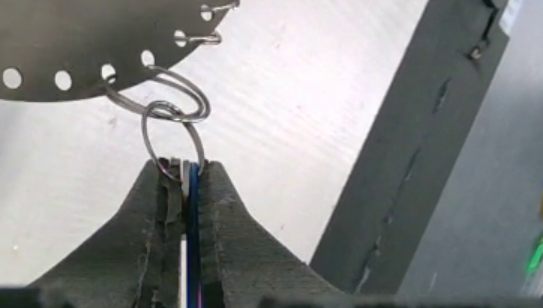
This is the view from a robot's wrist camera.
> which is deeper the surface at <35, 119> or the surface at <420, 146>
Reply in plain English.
Out of the surface at <35, 119> and the surface at <420, 146>, the one further from the camera is the surface at <420, 146>.
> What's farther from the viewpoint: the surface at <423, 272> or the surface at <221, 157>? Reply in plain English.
When the surface at <423, 272> and the surface at <221, 157> are compared by camera distance, the farther is the surface at <423, 272>.
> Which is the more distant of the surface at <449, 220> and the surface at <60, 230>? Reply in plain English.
Between the surface at <449, 220> and the surface at <60, 230>, the one lying at greater depth is the surface at <449, 220>.
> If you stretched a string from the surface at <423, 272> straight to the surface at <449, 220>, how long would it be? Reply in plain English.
distance from the surface at <423, 272> to the surface at <449, 220> is roughly 4.4 cm
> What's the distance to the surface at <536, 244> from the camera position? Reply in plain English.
From where the picture was taken, the surface at <536, 244> is about 73.8 cm away.
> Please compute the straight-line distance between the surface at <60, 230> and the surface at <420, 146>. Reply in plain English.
The direct distance between the surface at <60, 230> and the surface at <420, 146> works out to 26.5 cm.
